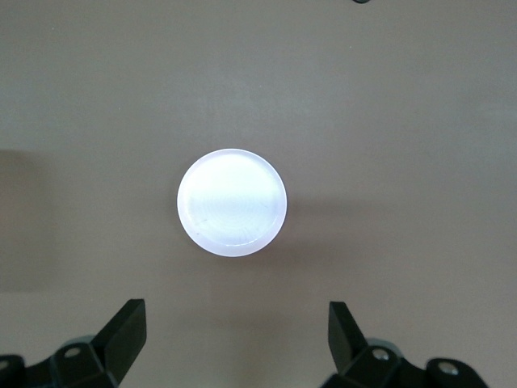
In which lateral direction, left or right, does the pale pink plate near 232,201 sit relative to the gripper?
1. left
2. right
1
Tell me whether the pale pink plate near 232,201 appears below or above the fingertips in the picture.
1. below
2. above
2
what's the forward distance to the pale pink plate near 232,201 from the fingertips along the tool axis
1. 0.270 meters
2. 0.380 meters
2
